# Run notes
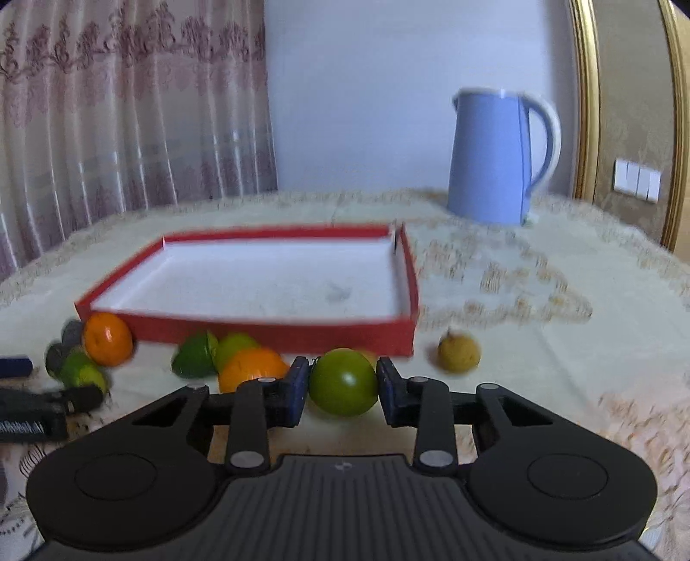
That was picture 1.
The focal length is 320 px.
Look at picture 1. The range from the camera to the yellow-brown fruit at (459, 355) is 19 cm.
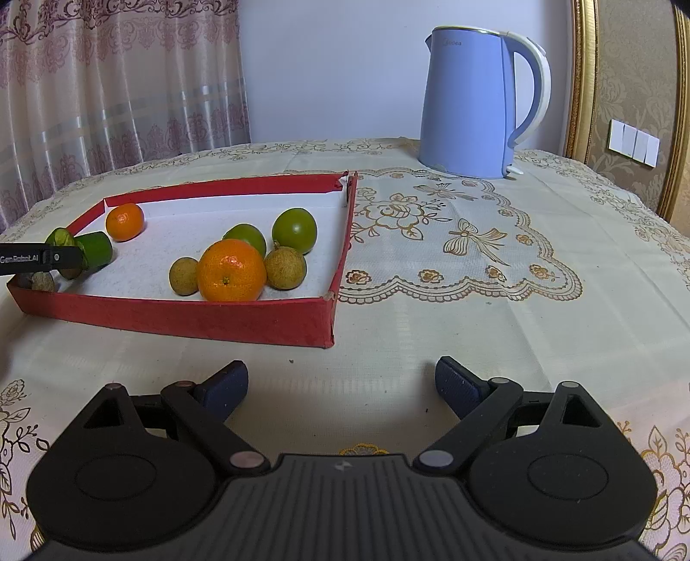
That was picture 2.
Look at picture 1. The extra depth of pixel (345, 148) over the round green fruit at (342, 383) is 106 cm.
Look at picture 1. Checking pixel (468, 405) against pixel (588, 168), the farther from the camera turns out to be pixel (588, 168).
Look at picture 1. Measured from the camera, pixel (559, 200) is 66 cm away.
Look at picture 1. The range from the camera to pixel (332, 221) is 50 cm.
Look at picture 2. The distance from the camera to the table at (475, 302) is 20 cm.
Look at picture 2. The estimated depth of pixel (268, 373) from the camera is 16 cm.
